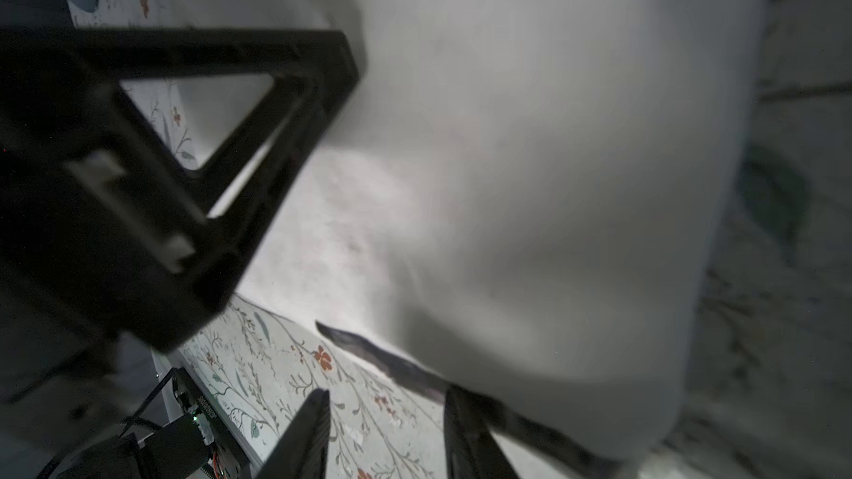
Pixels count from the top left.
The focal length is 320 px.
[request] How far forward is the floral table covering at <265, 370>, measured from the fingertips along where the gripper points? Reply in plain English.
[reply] The approach-axis offset between the TCP and the floral table covering at <265, 370> is 11.4 cm.
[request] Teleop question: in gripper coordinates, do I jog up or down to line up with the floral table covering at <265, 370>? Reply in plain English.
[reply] For pointing at the floral table covering at <265, 370>, the required vertical shift in the gripper's frame is down.
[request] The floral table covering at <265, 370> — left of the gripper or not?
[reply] Yes.
